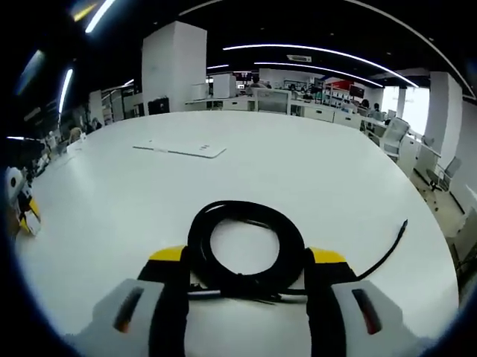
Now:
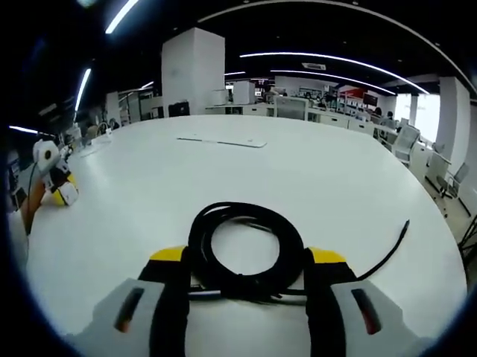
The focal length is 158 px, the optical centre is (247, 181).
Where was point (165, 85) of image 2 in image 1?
[144, 81]
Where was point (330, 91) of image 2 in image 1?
[315, 83]
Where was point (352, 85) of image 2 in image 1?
[338, 77]
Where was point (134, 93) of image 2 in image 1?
[117, 90]
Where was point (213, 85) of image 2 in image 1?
[194, 80]
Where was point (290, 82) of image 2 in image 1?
[274, 74]
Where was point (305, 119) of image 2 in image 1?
[287, 112]
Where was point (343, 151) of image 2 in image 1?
[326, 155]
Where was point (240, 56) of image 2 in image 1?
[223, 48]
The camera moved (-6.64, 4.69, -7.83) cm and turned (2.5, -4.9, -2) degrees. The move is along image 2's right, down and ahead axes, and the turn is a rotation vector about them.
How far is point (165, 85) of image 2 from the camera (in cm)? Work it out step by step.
Match in image 1: (144, 81)
Lens distortion: too large to triangulate
Depth ≈ 270.6 cm
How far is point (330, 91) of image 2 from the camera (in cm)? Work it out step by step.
Match in image 1: (315, 83)
Lens distortion: too large to triangulate
Depth ≈ 429.8 cm
